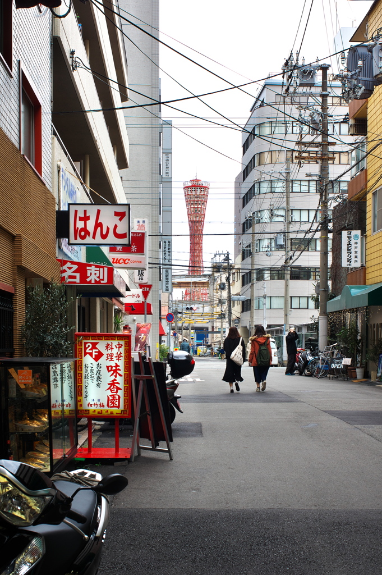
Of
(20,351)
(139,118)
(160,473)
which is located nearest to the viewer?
(160,473)

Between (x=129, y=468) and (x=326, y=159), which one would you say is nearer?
(x=129, y=468)

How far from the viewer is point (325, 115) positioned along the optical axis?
25672 millimetres

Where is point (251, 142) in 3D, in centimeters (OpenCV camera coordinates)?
(633, -1510, 6050)

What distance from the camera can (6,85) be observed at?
7.71 metres

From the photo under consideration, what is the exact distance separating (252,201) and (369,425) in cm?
5103

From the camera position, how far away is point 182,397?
1401 centimetres

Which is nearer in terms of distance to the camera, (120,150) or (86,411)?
(86,411)

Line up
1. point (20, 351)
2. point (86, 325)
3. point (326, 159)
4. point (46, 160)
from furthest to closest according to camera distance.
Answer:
point (326, 159) > point (86, 325) > point (46, 160) > point (20, 351)

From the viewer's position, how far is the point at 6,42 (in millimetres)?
7820

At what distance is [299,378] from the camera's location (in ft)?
72.2

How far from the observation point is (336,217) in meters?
26.8

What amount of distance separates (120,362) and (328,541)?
3.50 metres

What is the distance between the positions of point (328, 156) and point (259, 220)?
31784 millimetres

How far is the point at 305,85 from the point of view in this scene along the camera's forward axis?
26.9 meters

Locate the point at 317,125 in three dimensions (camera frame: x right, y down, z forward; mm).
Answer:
(5743, -7364, 26344)

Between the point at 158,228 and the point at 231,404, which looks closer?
the point at 231,404

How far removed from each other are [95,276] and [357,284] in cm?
1350

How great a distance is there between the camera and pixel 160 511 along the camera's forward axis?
5188 mm

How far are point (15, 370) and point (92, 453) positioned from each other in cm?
231

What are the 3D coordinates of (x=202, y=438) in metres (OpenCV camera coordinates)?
(0.17, 2.26, 8.68)

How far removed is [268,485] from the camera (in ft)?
19.7

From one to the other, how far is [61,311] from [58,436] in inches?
107
